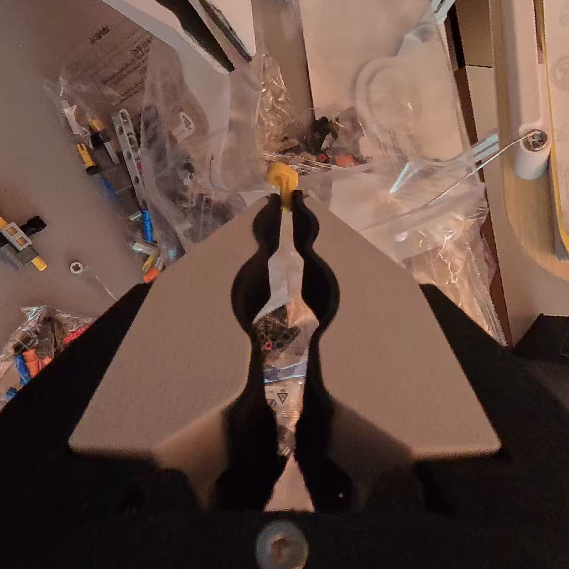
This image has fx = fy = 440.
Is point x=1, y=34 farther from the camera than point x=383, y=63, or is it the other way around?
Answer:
Point x=383, y=63.
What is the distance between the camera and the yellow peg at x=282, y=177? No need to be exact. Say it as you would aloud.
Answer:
Six inches.
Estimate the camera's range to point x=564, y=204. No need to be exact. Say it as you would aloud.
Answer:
Nine inches.
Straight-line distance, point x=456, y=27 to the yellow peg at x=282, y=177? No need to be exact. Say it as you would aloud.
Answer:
Seventeen inches.
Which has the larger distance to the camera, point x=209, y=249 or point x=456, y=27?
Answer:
Point x=456, y=27.
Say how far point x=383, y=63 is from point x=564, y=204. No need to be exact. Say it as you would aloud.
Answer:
Ten inches.
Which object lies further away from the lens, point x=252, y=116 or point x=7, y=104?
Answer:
Point x=7, y=104.
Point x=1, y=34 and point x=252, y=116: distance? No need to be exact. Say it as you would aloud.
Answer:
Eight inches.
